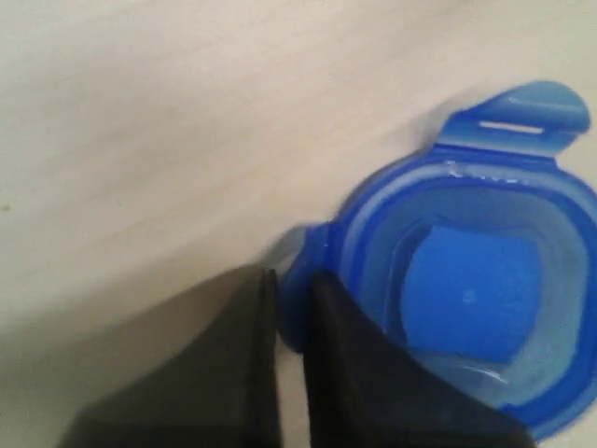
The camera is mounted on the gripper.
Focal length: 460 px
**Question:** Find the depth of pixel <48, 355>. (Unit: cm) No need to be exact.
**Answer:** ~11 centimetres

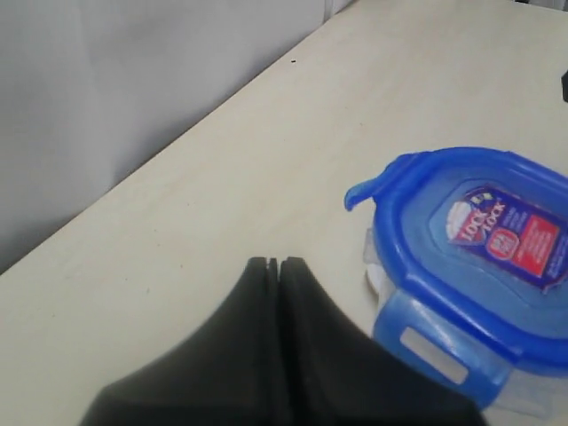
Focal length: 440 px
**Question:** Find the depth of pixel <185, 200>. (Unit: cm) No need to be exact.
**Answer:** ~41 centimetres

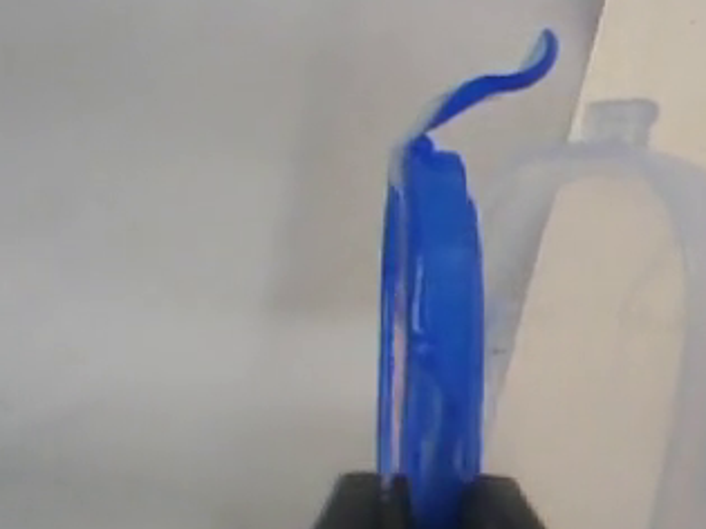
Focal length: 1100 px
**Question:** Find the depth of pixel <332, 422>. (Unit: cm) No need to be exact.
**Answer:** ~52 centimetres

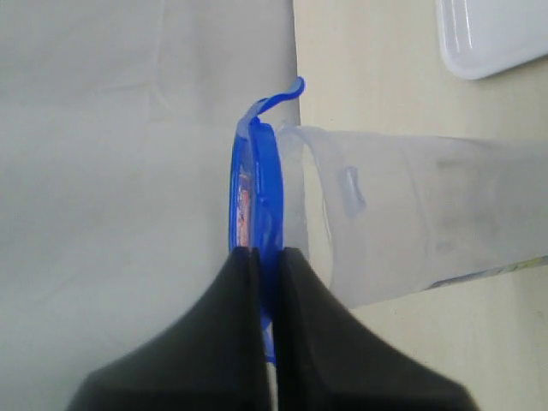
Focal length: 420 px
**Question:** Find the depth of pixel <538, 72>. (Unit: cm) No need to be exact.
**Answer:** ~25 centimetres

